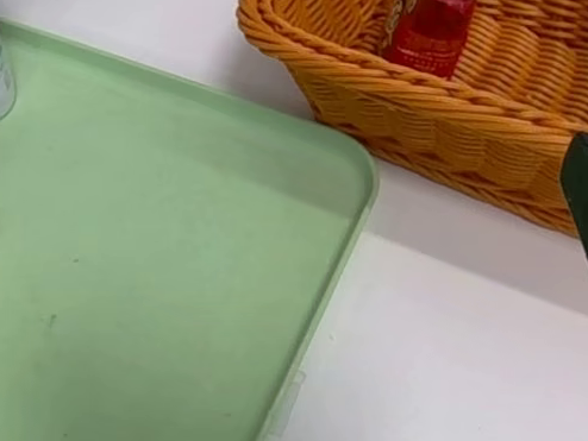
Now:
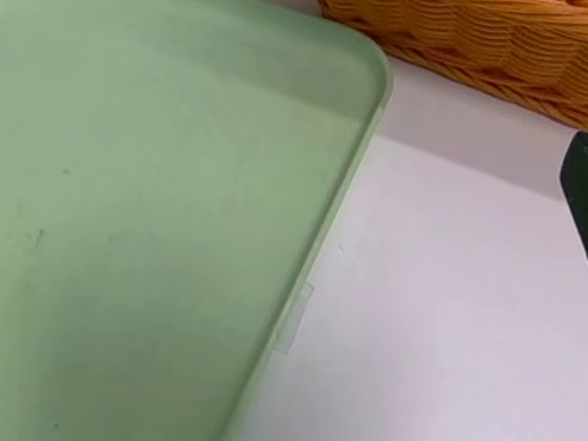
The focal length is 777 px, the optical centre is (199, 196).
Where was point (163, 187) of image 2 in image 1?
[167, 276]
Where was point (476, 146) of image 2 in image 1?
[456, 243]
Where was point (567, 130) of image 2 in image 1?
[539, 230]
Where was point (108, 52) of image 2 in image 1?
[117, 148]
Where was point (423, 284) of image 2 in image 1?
[407, 373]
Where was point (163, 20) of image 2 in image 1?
[168, 119]
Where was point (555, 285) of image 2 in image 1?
[529, 376]
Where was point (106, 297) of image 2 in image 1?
[112, 381]
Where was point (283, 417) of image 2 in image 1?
out of view
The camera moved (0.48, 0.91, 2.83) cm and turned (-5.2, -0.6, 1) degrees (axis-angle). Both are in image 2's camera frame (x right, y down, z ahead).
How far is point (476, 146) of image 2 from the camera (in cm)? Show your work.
Same point in image 1: (456, 243)
Lens distortion: small
Without the rotation = (456, 243) rotated by (5.2, 0.6, -1) degrees = (465, 168)
Parallax in y = 168 - 146 = 22 px
Pixels from centre = 168 - 196 = -28 px
Depth = (focal length * move down - pixels from centre * move ahead) / parallax = (777 * 0.91 - (-28) * 2.83) / 22 = (707.07 - (-79.24)) / 22 = 786.31 / 22 = 35.7 cm
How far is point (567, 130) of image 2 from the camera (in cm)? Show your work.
Same point in image 1: (539, 230)
Lens distortion: small
Without the rotation = (539, 230) rotated by (5.2, 0.6, -1) degrees = (549, 153)
Parallax in y = 153 - 130 = 23 px
Pixels from centre = 153 - 196 = -43 px
Depth = (focal length * move down - pixels from centre * move ahead) / parallax = (777 * 0.91 - (-43) * 2.83) / 23 = (707.07 - (-121.69)) / 23 = 828.76 / 23 = 36.0 cm
